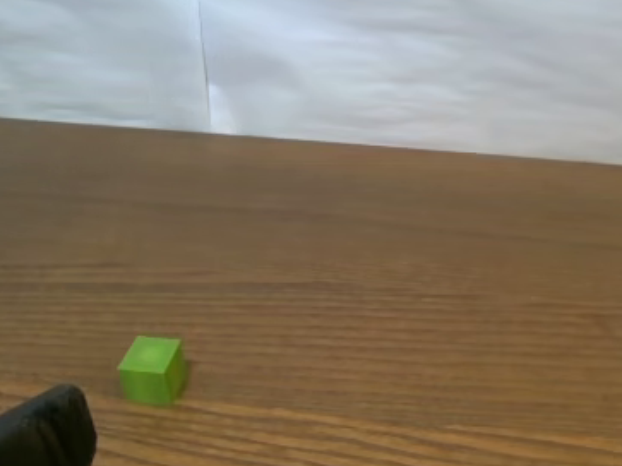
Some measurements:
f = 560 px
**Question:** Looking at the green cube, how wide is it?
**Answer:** About 0.036 m, judging by the image.

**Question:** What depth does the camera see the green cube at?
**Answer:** Around 0.302 m.

